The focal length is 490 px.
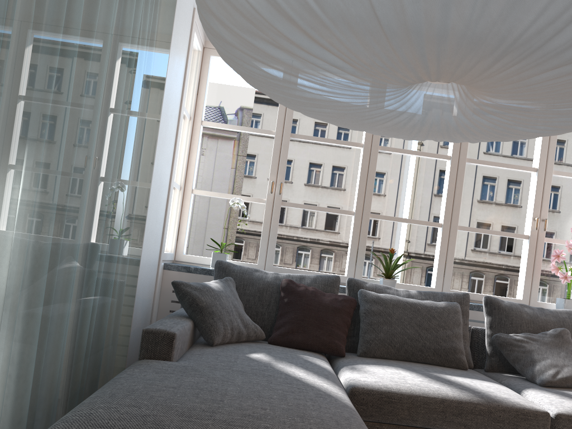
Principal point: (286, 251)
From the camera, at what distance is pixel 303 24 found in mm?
1150

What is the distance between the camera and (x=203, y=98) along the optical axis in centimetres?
378

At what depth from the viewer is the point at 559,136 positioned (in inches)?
1880

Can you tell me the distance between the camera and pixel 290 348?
285 centimetres

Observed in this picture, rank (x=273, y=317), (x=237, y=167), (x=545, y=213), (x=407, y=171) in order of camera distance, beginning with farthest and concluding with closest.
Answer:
(x=237, y=167), (x=407, y=171), (x=545, y=213), (x=273, y=317)

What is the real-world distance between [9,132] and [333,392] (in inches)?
57.0

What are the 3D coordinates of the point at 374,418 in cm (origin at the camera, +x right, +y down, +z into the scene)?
(40, 76, 225)

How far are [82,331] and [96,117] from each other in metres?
0.87

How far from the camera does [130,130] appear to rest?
7.59 feet

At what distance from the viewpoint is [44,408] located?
1.77 meters

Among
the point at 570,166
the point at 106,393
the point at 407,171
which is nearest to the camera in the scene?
the point at 106,393

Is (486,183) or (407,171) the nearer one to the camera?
(486,183)

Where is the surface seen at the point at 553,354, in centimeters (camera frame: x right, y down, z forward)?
(157, 61, 289)

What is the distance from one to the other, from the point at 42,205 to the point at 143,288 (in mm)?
1447

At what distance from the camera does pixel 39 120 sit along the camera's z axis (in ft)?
4.78

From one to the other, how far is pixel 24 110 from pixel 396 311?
2272mm

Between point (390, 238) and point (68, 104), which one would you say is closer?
point (68, 104)

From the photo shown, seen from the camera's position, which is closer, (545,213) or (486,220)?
(545,213)

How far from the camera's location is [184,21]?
3.08 meters

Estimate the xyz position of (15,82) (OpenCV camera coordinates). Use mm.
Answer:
(-716, -446, 1306)

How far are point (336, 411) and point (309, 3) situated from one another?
1.28m

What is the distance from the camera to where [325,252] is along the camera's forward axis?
58.6 m

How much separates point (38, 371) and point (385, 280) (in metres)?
2.47
